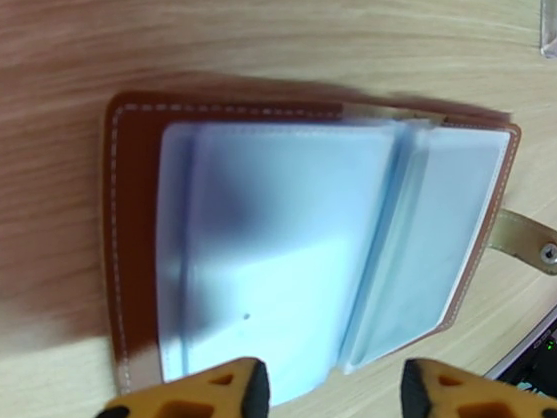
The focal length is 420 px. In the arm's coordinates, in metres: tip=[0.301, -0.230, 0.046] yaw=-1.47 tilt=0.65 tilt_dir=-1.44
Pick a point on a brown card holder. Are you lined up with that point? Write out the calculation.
Brown card holder: at (136, 116)
Going straight down, the gripper lands at: (277, 312)
Gap right in the image ≈ -0.025 m
Gap up in the image ≈ 0.060 m
Image right, in the arm's axes = (cos(yaw), sin(yaw)) = (cos(-1.47), sin(-1.47)) = (0.101, -0.995)
Image up, in the arm's axes = (-sin(yaw), cos(yaw)) = (0.995, 0.101)
Move = gap right * image right + gap up * image up = -0.025 * (0.101, -0.995) + 0.060 * (0.995, 0.101) = (0.057, 0.031) m
New position = tip + move = (0.301, -0.230) + (0.057, 0.031) = (0.358, -0.199) m
Length of the move = sqrt(0.057^2 + 0.031^2) = 0.065 m
Lined up (within 0.02 m)? 0.065 >= 0.02, so no
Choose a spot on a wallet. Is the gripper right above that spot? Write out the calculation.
Wallet: at (308, 239)
Going straight down, the gripper lands at: (277, 312)
Gap right in the image ≈ 0.010 m
Gap up in the image ≈ 0.020 m
Image right, in the arm's axes = (cos(yaw), sin(yaw)) = (cos(-1.47), sin(-1.47)) = (0.101, -0.995)
Image up, in the arm's axes = (-sin(yaw), cos(yaw)) = (0.995, 0.101)
Move = gap right * image right + gap up * image up = 0.010 * (0.101, -0.995) + 0.020 * (0.995, 0.101) = (0.021, -0.008) m
New position = tip + move = (0.301, -0.230) + (0.021, -0.008) = (0.322, -0.238) m
Length of the move = sqrt(0.021^2 + (-0.008)^2) = 0.022 m
Lined up (within 0.02 m)? 0.022 >= 0.02, so no
